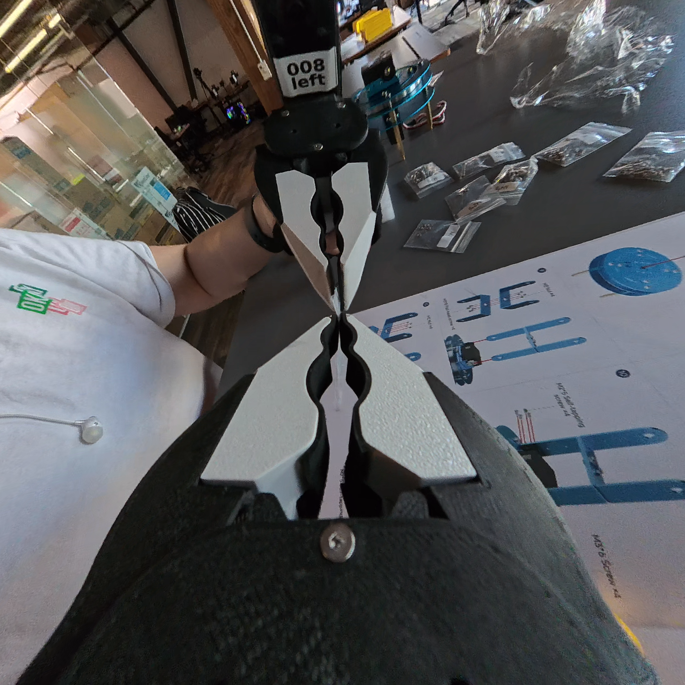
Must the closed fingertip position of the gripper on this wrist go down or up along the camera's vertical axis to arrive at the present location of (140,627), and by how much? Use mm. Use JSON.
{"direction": "down", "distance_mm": 54}

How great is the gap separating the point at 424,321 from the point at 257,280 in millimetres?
254

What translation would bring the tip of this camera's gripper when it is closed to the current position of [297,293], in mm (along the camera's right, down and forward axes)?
(-50, -43, 181)

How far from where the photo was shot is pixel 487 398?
6.74 inches

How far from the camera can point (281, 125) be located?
202mm

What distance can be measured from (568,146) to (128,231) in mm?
3307

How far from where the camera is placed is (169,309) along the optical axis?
38.2 cm

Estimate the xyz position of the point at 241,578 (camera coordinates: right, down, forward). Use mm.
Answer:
(-16, 38, 46)

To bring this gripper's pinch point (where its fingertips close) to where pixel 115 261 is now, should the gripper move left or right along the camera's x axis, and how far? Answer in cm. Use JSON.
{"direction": "left", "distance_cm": 26.0}

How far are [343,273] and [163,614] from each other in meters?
0.155

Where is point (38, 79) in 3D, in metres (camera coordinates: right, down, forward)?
(-2.430, -2.101, 2.298)

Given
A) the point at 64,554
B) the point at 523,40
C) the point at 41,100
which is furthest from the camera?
the point at 41,100

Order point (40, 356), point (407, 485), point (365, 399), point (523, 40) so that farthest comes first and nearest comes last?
1. point (523, 40)
2. point (40, 356)
3. point (365, 399)
4. point (407, 485)

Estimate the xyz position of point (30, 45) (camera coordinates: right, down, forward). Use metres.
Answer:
(-2.529, -2.407, 2.327)

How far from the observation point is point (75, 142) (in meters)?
2.404

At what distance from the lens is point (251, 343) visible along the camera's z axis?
0.318 m

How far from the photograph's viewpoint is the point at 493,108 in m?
0.377

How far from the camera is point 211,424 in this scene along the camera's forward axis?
7.7 cm

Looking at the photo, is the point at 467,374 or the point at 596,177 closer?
the point at 467,374

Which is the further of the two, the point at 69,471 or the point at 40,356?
the point at 40,356

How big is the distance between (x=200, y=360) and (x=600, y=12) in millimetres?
678

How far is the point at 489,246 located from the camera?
0.819ft

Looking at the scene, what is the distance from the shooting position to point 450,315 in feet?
0.737

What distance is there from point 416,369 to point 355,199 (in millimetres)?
134

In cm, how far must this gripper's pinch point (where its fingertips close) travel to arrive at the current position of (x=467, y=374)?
9.5

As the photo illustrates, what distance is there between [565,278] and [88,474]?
36.8 cm

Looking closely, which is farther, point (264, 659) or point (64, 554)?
point (64, 554)
